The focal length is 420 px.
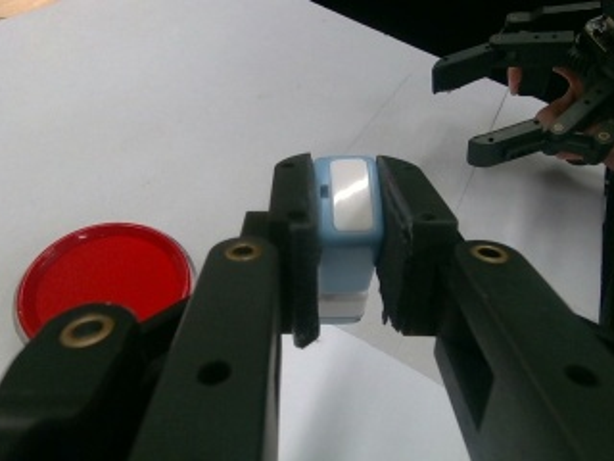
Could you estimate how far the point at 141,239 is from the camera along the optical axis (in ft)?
0.718

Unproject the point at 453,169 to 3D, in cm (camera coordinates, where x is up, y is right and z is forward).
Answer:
(4.8, 11.6, 32.7)

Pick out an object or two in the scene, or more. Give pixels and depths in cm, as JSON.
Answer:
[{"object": "small pale-blue block", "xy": [346, 225], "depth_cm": 10.0}]

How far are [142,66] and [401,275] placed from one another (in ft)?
1.054

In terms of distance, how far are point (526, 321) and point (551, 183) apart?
1.095ft

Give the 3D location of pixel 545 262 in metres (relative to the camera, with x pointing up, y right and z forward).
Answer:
(-0.022, 0.166, 0.284)

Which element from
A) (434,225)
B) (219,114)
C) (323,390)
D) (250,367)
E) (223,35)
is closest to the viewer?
(250,367)

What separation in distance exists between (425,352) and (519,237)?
12.8 centimetres

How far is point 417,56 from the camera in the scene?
0.434m

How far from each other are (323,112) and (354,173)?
24.9 centimetres

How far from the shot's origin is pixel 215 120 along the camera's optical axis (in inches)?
12.20

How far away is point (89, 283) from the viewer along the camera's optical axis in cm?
19.8

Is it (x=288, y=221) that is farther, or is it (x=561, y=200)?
(x=561, y=200)

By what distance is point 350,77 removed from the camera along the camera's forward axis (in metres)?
0.383

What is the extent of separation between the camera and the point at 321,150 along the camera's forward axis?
1.021ft

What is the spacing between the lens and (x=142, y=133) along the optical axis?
28.6 centimetres

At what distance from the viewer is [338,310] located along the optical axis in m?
0.124

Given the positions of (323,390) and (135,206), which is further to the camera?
(135,206)
